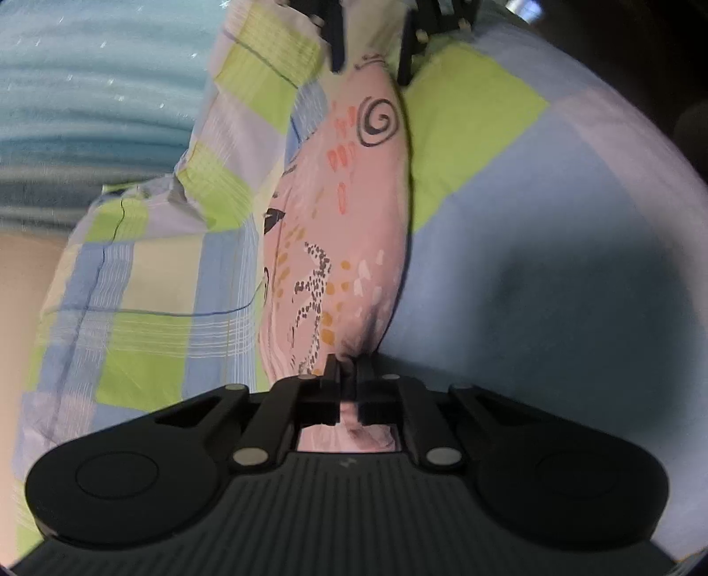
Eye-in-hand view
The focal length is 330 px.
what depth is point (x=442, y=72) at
approx. 0.147 m

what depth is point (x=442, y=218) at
approx. 0.135 m

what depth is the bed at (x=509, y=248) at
approx. 0.103 m

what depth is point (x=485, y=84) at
approx. 0.120 m

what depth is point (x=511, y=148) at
approx. 0.105 m

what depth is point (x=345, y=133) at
approx. 0.201 m

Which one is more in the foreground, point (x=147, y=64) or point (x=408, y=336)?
point (x=408, y=336)

